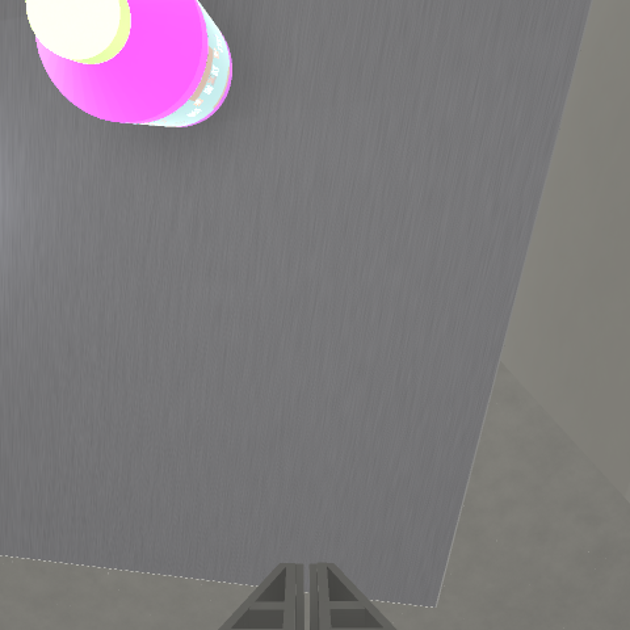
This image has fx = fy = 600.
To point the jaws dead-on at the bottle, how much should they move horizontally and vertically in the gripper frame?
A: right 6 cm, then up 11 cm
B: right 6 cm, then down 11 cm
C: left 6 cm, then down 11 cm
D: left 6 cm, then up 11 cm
D
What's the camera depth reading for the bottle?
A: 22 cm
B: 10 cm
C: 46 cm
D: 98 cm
A
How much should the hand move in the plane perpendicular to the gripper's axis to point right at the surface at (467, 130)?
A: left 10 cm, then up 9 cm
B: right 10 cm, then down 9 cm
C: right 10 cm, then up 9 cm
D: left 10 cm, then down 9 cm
C
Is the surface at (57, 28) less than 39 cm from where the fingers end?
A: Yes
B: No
A
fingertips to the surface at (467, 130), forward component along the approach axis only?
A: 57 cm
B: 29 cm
B
